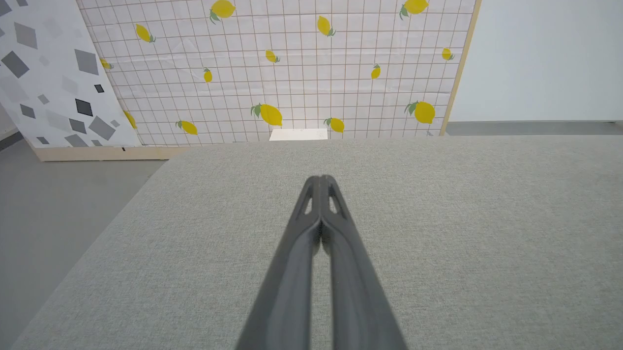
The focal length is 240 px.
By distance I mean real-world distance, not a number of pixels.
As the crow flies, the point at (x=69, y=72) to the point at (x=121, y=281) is 963 millimeters.
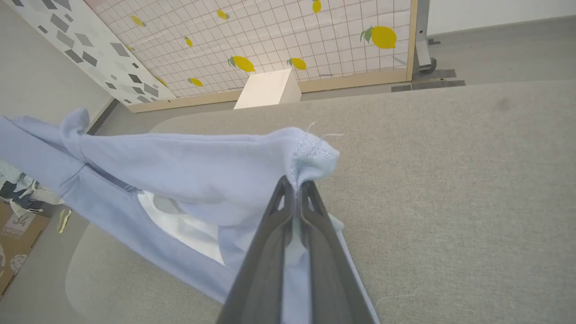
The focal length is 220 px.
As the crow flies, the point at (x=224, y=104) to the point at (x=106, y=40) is 602 millimeters.
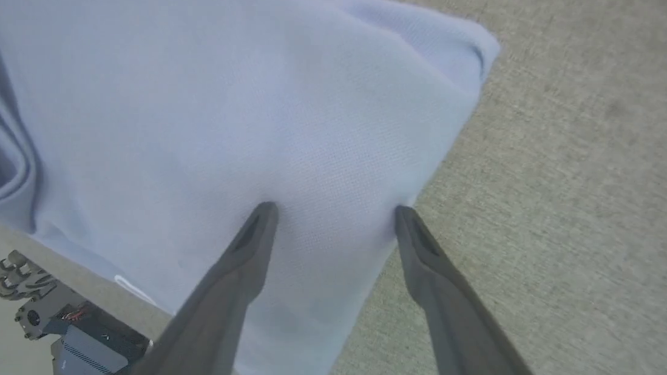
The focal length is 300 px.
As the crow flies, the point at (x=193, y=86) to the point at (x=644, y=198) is 171 millimeters.
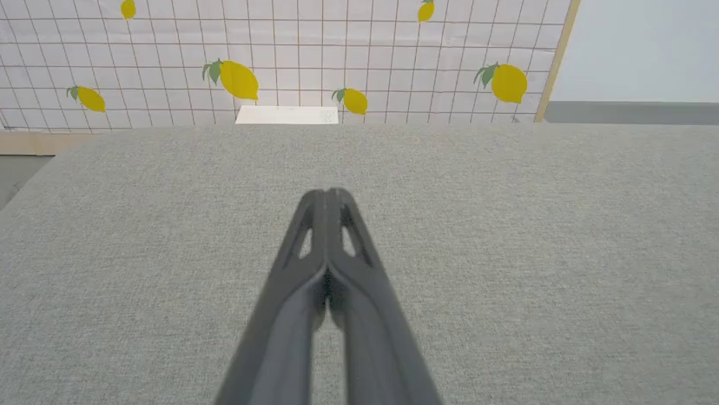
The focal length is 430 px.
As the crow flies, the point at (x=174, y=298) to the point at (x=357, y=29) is 689 millimeters.
